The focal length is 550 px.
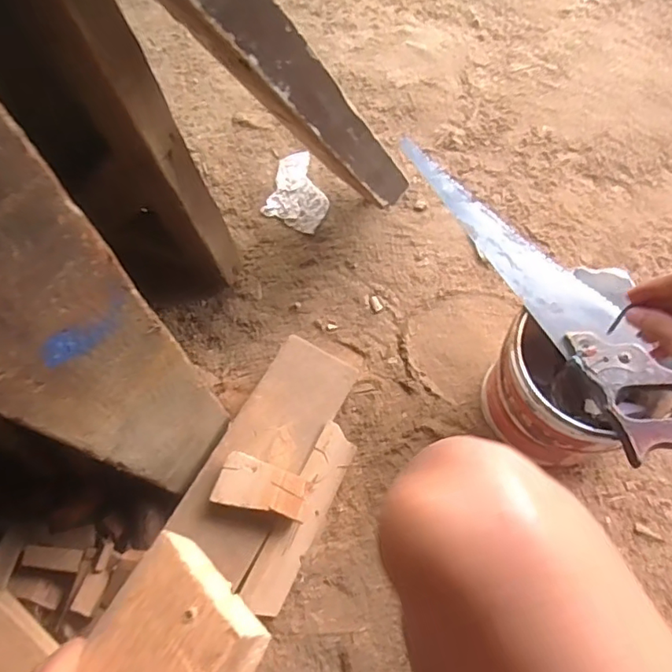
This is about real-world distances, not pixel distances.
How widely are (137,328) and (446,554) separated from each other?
26.4 cm

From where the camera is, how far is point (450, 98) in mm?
972

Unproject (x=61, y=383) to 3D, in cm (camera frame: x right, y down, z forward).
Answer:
(-17.3, 3.0, 34.6)

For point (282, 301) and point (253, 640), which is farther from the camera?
point (282, 301)

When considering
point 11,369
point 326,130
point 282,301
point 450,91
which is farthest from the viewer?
point 450,91

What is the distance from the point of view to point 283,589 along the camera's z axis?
668 mm

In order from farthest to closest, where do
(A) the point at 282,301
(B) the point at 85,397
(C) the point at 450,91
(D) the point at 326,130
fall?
(C) the point at 450,91, (A) the point at 282,301, (D) the point at 326,130, (B) the point at 85,397

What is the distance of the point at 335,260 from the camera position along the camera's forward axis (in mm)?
857

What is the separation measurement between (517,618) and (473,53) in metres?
1.03

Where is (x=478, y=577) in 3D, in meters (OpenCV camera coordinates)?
(0.066, 0.112, 0.252)

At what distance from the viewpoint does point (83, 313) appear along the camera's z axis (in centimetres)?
33.5

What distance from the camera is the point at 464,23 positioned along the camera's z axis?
1.06 m

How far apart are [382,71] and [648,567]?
874 mm

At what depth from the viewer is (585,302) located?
0.59 metres

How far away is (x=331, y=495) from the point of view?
0.71 metres

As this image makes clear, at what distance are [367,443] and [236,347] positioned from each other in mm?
238

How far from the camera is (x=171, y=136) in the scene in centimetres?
54.7

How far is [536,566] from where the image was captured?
0.25 meters

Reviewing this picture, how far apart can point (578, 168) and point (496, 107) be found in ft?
0.59

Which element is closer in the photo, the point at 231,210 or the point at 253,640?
the point at 253,640

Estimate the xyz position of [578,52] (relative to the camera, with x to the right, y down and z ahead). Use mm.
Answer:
(455, -531, 1025)

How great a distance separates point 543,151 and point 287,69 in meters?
0.58

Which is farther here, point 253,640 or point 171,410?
point 171,410
